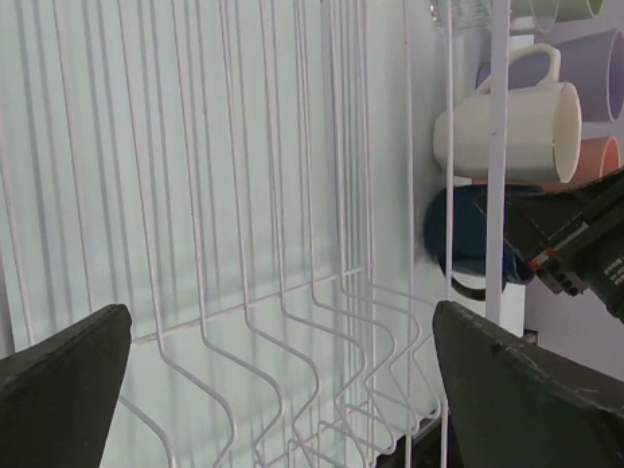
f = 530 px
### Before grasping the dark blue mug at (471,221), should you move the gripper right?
Yes

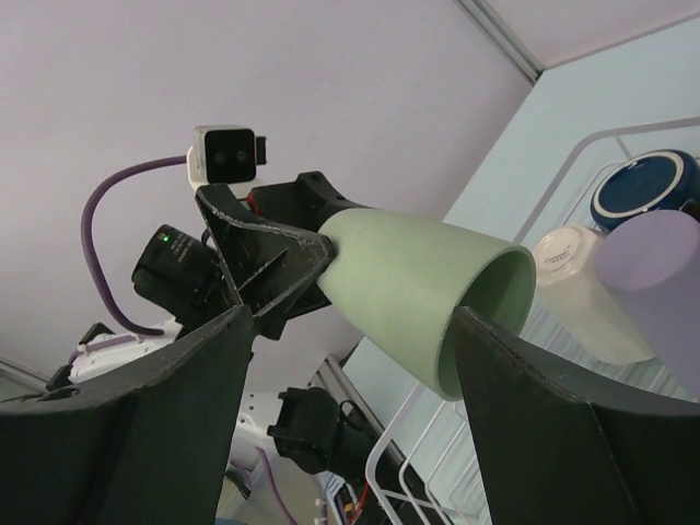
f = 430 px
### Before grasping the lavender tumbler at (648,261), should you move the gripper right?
Yes

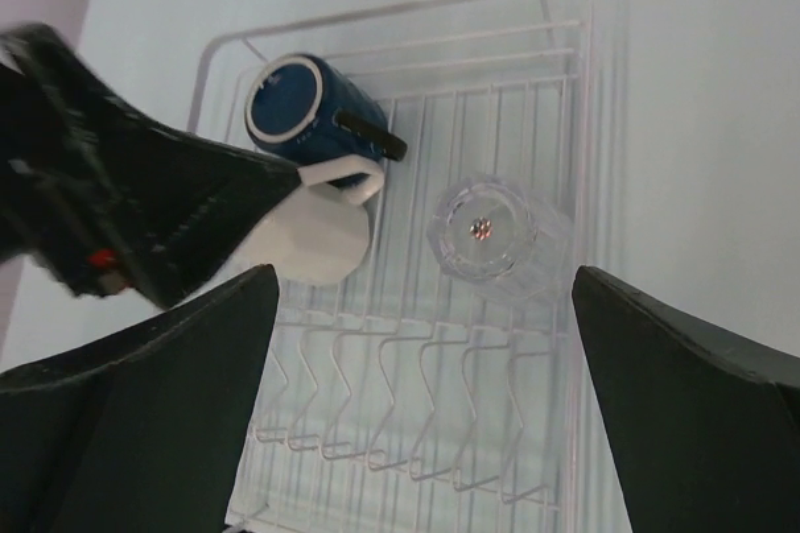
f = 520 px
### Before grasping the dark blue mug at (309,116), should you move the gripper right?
No

